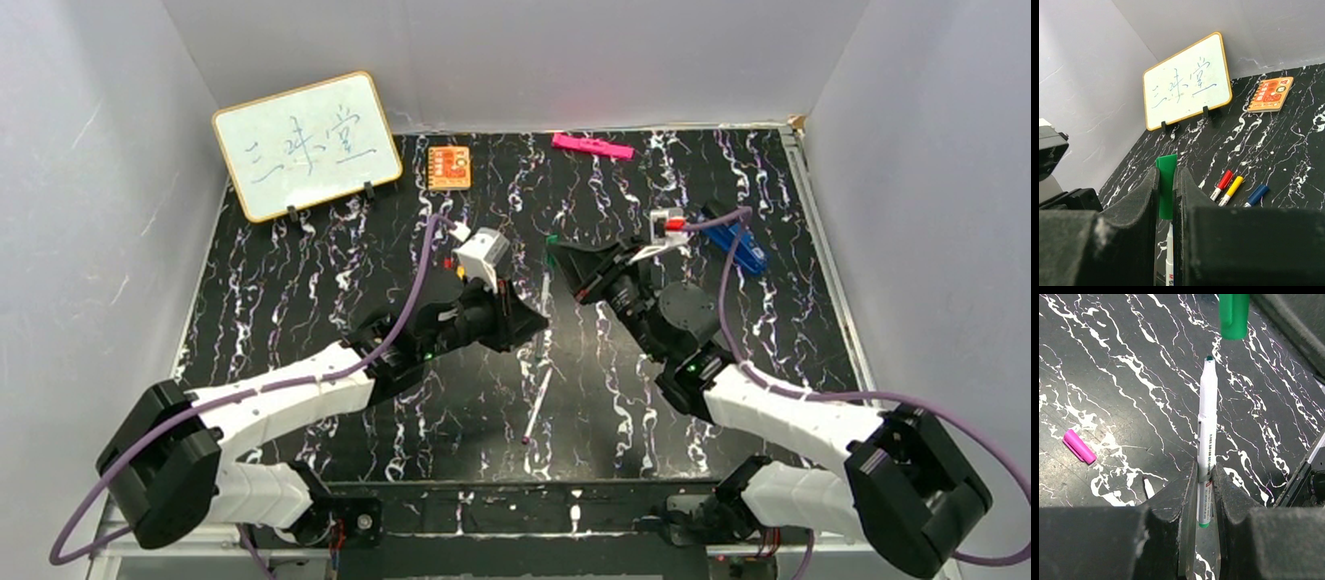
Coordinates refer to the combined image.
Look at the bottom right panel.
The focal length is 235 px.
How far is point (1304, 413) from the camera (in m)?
0.52
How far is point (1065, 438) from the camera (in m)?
0.25
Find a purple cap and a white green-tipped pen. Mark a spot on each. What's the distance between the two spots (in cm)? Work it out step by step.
Purple cap: at (1079, 446), depth ~ 25.0 cm
White green-tipped pen: at (1207, 425), depth ~ 11.8 cm
Gap across the image ~ 13.9 cm
Depth gap = 25.0 - 11.8 = 13.2 cm
Total distance = sqrt(gap across the image**2 + depth gap**2) = sqrt(13.9**2 + 13.2**2) = 19.2 cm
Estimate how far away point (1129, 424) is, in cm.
29.6
